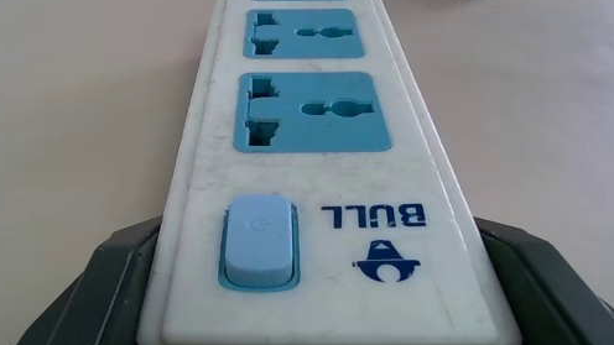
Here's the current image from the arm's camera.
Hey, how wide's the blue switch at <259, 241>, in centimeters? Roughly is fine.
About 1 centimeter across.

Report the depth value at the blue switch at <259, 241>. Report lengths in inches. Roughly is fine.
I'd estimate 3 inches.

